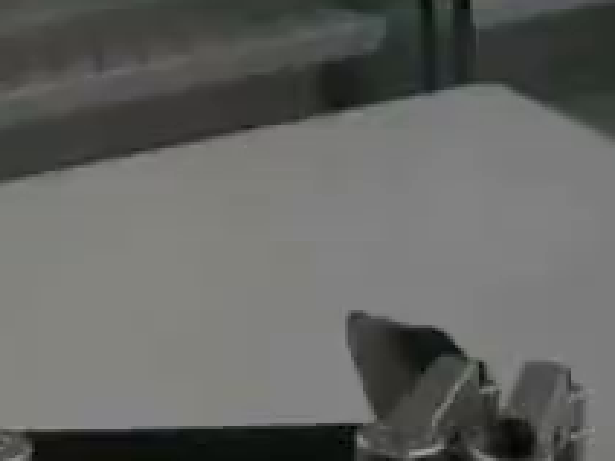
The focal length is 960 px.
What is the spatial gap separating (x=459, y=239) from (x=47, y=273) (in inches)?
8.13

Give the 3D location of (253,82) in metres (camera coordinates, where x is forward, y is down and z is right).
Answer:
(1.547, -0.239, -0.090)

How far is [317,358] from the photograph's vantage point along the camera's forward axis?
15.29 inches

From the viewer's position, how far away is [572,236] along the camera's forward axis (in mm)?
461

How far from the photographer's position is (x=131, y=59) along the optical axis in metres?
1.22

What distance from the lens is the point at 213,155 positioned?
25.00 inches

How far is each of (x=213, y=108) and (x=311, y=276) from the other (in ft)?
3.71

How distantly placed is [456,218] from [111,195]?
0.22 metres

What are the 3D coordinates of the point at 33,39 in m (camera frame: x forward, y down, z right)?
(1.392, -0.288, -0.414)

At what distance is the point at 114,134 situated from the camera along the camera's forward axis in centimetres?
153.4

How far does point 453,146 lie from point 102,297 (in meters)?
0.24

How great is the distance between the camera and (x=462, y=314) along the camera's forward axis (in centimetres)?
40.8

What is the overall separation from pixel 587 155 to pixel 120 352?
284 mm

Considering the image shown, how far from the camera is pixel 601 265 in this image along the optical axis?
16.96 inches

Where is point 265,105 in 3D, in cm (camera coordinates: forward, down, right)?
(157.5, -20.5, -7.3)

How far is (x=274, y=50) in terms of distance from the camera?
3.955ft

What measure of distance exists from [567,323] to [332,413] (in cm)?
10.1

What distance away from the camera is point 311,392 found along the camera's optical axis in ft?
1.20
